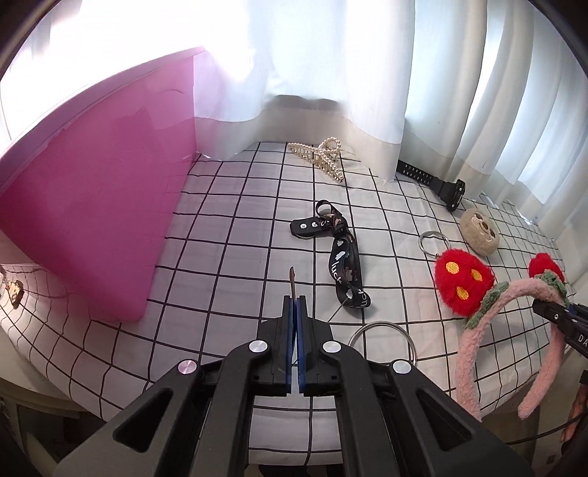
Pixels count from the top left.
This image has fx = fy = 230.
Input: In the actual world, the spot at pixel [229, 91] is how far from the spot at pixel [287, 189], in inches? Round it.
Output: About 7 inches.
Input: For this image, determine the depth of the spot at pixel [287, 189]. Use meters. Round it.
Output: About 0.30 meters.
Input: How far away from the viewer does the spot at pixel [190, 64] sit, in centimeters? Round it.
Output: About 20 centimeters.
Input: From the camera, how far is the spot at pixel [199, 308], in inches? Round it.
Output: About 7 inches.
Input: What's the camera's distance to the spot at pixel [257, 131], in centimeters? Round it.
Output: About 35 centimeters.
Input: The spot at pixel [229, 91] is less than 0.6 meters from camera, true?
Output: Yes.
